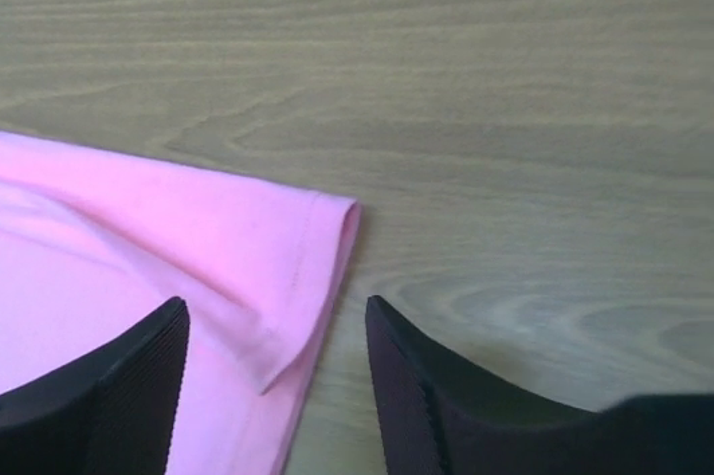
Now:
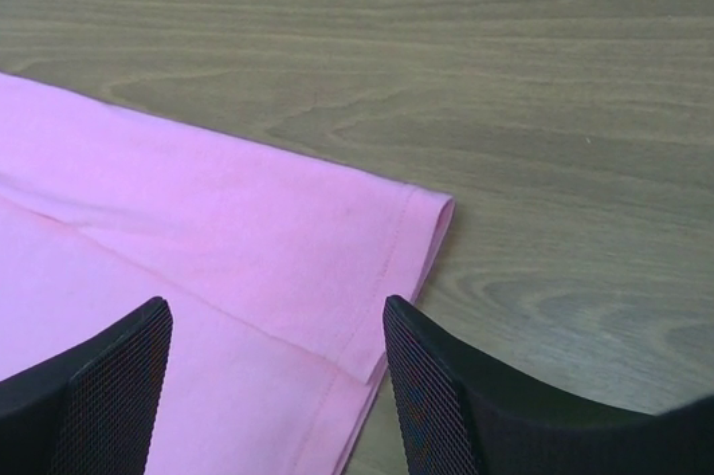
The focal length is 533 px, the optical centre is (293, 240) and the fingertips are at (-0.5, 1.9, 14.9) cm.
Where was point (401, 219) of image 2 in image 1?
[306, 228]
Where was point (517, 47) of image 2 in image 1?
[410, 38]
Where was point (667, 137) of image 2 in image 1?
[562, 119]
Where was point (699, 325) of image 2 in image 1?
[612, 308]
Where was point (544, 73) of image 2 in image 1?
[438, 62]
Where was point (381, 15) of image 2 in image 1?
[272, 13]
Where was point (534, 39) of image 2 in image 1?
[426, 28]
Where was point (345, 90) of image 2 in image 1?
[241, 95]
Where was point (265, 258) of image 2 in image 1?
[173, 280]
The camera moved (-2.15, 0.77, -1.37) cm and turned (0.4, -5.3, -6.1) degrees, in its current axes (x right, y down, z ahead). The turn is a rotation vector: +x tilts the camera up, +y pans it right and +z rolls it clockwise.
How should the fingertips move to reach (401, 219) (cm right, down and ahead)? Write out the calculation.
Same point in image 1: (306, 228)
Lens distortion: small
Corrected for the turn = (306, 228) rotated by (-0.4, 5.3, 6.1) degrees = (357, 236)
Disparity in x = 357 - 401 = -44 px
Pixels from centre = 357 - 293 = 64 px
Depth = (focal length × move right - pixels from centre × move ahead) / disparity = (533 × (-2.15) - 64 × (-1.37)) / (-44) = (-1145.95 - (-87.68)) / (-44) = -1058.27 / (-44) = 24.1 cm
Right of the camera = (x - centre x) × depth / focal length = (401 - 293) × 24.1 / 533 = 4.9 cm
Down from the camera = (y - centre y) × depth / focal length = (219 - 240) × 24.1 / 533 = -0.9 cm
From the fingertips = (right, down, depth) - fingertips = (4.9, -0.9, 24.1) - (-0.5, 1.9, 14.9) = (5.4, -2.8, 9.2) cm
Is that point where the fingertips would close? no
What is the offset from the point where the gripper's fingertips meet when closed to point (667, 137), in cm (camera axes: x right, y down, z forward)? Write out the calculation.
Same point in image 1: (562, 119)
Lens distortion: small, but the parallax is too slight for a reliable depth
Depth by eye ≈ 21.8 cm
Right of the camera ≈ 15.5 cm
Down from the camera ≈ -4.3 cm
From the fingertips = (right, down, depth) - fingertips = (15.5, -4.3, 21.8) - (-0.5, 1.9, 14.9) = (16.0, -6.2, 6.9) cm
Is that point where the fingertips would close? no
